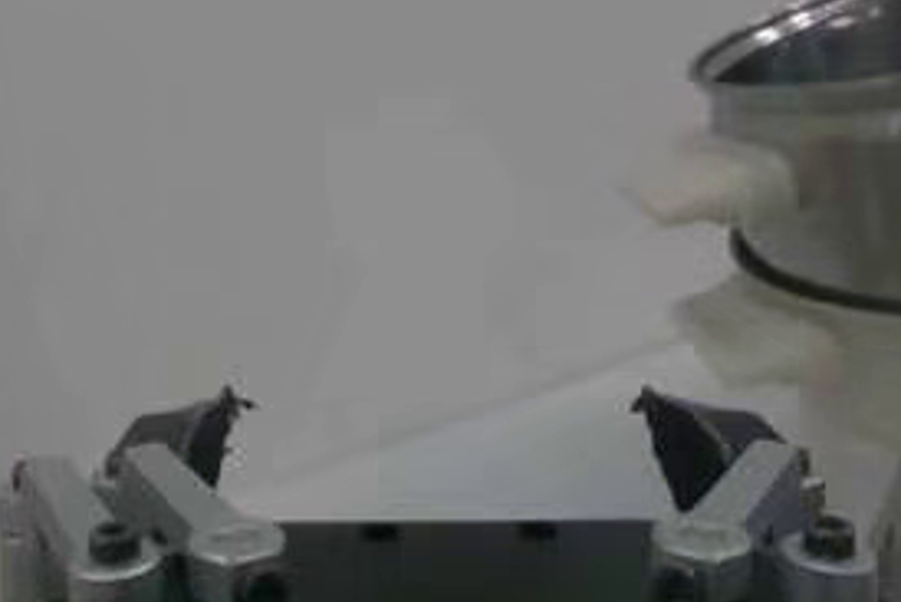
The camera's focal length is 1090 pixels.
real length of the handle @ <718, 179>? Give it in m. approx. 0.055 m
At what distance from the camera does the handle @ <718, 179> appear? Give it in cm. approx. 35.8 cm
